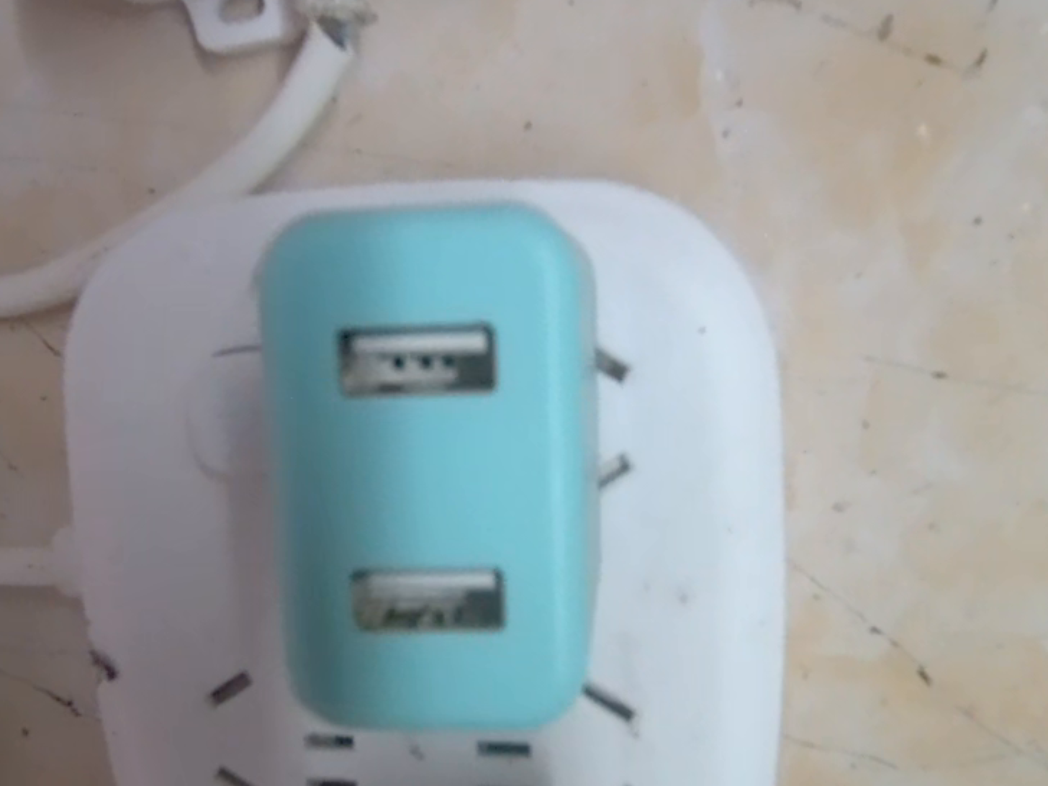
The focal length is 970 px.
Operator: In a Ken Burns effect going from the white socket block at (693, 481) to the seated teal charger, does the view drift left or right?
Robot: Left
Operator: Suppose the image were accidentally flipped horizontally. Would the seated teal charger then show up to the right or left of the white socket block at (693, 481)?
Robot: Right
